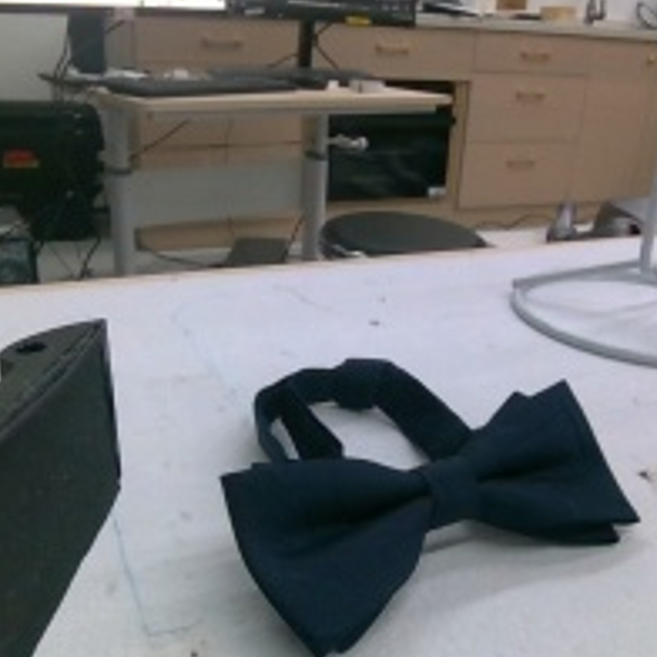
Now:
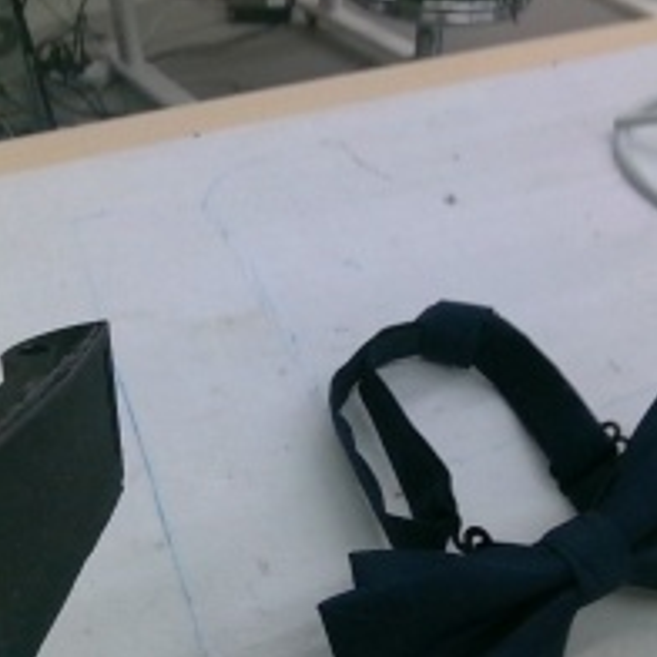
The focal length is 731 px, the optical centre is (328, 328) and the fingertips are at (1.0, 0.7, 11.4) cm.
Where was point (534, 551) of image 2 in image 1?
[399, 472]
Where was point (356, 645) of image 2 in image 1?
[250, 509]
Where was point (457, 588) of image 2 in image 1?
[334, 477]
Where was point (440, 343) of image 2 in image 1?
[350, 386]
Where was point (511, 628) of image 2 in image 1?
[376, 518]
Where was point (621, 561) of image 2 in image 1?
[469, 485]
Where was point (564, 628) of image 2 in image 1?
[422, 530]
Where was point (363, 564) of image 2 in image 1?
[262, 464]
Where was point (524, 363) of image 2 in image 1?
[415, 397]
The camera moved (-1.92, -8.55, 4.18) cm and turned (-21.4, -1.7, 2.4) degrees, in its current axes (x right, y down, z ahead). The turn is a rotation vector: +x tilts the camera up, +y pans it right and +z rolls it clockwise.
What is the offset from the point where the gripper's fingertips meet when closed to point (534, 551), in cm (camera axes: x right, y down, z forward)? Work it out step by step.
In image 1: (399, 472)
Lens distortion: small
Corrected for the turn = (399, 472) rotated by (21.4, 1.7, -2.4) degrees = (421, 192)
Disparity in y = 192 - 551 = -359 px
Pixels from centre = 192 - 328 = -136 px
Depth = (focal length * move down - pixels from centre * move ahead) / disparity = (731 * (-8.55) - (-136) * 4.18) / (-359) = (-6250.05 - (-568.48)) / (-359) = -5681.57 / (-359) = 15.8 cm
Right of the camera = (x - centre x) * depth / focal length = (534 - 328) * 15.8 / 731 = 4.5 cm
Down from the camera = (y - centre y) * depth / focal length = (551 - 328) * 15.8 / 731 = 4.8 cm
Offset = (right, down, depth) - fingertips = (4.5, 4.8, 15.8) - (1.0, 0.7, 11.4) = (3.5, 4.1, 4.4) cm
Is that point where the fingertips would close? no
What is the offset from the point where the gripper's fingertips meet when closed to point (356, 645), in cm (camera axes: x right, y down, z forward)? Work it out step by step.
In image 1: (250, 509)
Lens distortion: small
Corrected for the turn = (250, 509) rotated by (21.4, 1.7, -2.4) degrees = (275, 234)
Disparity in y = 234 - 645 = -411 px
Pixels from centre = 234 - 328 = -94 px
Depth = (focal length * move down - pixels from centre * move ahead) / disparity = (731 * (-8.55) - (-94) * 4.18) / (-411) = (-6250.05 - (-392.92)) / (-411) = -5857.13 / (-411) = 14.3 cm
Right of the camera = (x - centre x) * depth / focal length = (356 - 328) * 14.3 / 731 = 0.5 cm
Down from the camera = (y - centre y) * depth / focal length = (645 - 328) * 14.3 / 731 = 6.2 cm
Offset = (right, down, depth) - fingertips = (0.5, 6.2, 14.3) - (1.0, 0.7, 11.4) = (-0.5, 5.5, 2.9) cm
Is that point where the fingertips would close? no
